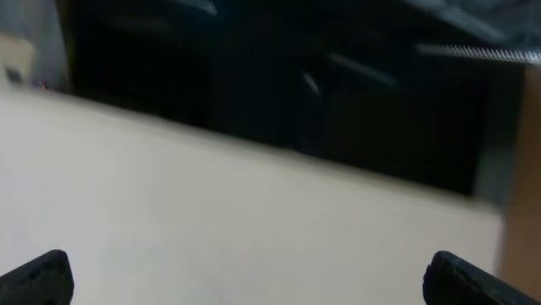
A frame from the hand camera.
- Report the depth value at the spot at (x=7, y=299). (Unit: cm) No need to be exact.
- About 7 centimetres from the camera.
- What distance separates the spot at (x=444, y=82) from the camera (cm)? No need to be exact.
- The camera is 108 centimetres from the spot at (x=444, y=82).
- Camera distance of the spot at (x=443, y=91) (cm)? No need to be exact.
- The camera is 107 centimetres from the spot at (x=443, y=91).
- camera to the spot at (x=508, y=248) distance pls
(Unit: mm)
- It's roughly 1026 millimetres from the lens.
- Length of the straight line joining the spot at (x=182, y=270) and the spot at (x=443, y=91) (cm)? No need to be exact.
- About 86 centimetres apart.
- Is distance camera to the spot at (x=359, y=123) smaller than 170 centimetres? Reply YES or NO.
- YES.
